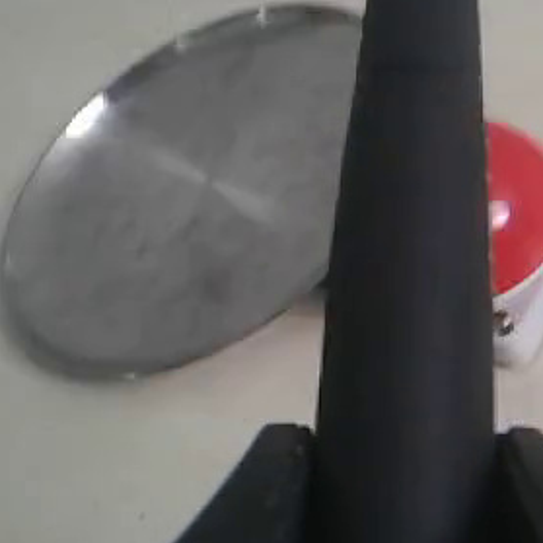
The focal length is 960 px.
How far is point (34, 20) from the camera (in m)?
0.734
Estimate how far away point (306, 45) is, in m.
0.559
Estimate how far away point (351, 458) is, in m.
0.104
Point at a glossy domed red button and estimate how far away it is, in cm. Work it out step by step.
Location: (526, 189)
Edge pixels: (525, 135), (531, 273)
Size in the image = √((531 - 525)² + (273 - 135)²) = 138 px
Real size ≈ 5.2 cm
Distance = focal length · real size / size in the image = 960 · 5.2 / 138 = 36.2 cm
